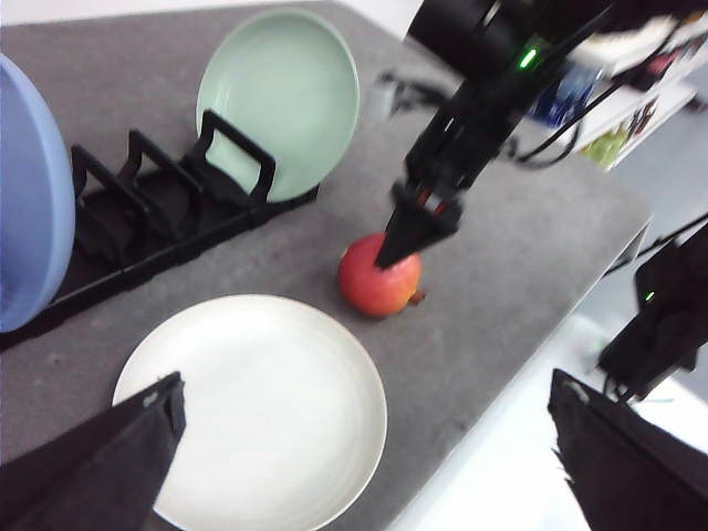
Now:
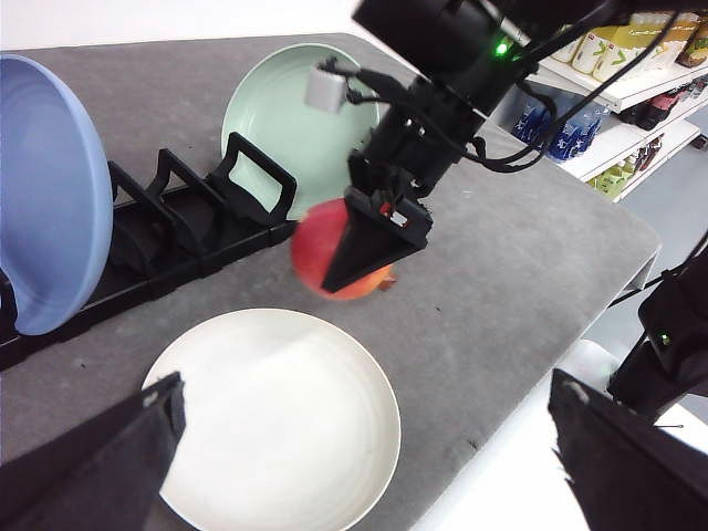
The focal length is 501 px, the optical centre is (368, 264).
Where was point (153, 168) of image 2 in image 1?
[124, 151]
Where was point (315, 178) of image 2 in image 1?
[295, 156]
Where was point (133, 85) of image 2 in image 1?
[104, 62]
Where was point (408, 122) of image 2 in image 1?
moved
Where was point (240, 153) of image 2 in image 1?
[216, 131]
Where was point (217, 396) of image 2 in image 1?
[197, 388]
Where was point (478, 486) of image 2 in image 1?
[466, 468]
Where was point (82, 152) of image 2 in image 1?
[36, 140]
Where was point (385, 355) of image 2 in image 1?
[371, 339]
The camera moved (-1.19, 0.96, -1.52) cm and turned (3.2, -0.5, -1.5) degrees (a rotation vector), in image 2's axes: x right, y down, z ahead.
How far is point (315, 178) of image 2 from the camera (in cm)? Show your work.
Match in image 1: (295, 156)
Lens distortion: small
With the camera's turn undone = (295, 156) rotated by (-3.2, 0.5, 1.5) degrees = (303, 183)
Disparity in x = 303 - 315 = -12 px
Pixels from centre = 303 - 368 = -65 px
Depth = (focal length × move right - pixels from centre × move ahead) / disparity = (501 × (-1.19) - (-65) × (-1.52)) / (-12) = (-596.19 - 98.8) / (-12) = -694.99 / (-12) = 57.9 cm
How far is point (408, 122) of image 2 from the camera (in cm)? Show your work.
Match in image 1: it moved, so can't triangulate
Depth by eye ≈ 33.7 cm
